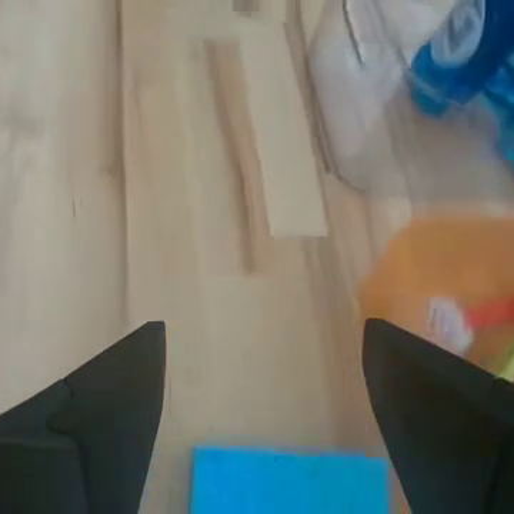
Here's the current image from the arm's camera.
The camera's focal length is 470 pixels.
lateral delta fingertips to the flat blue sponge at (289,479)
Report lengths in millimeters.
right by 22 mm
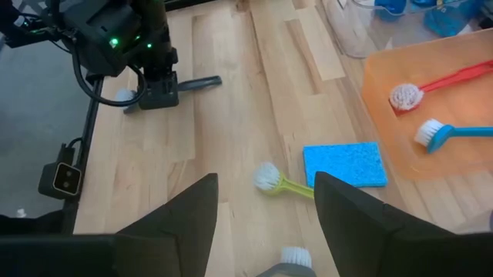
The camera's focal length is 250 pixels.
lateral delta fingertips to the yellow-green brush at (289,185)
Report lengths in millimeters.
right by 49 mm
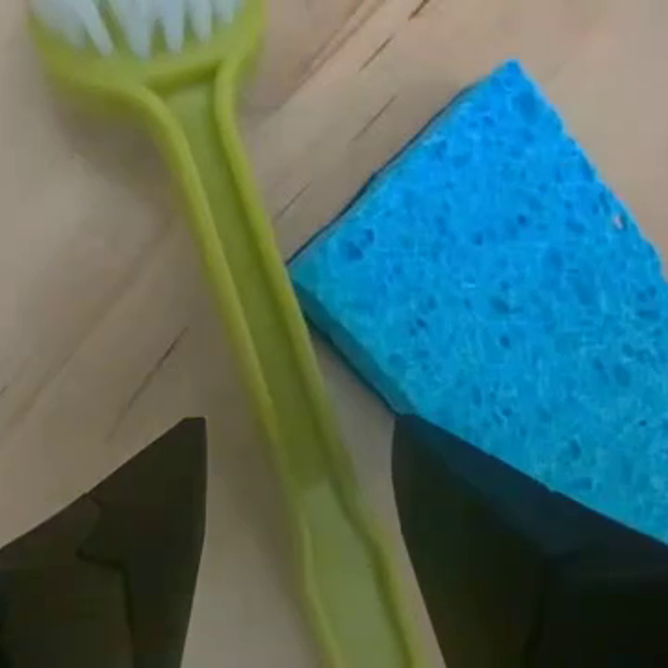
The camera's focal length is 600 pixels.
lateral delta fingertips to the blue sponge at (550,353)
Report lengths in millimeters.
right by 50 mm
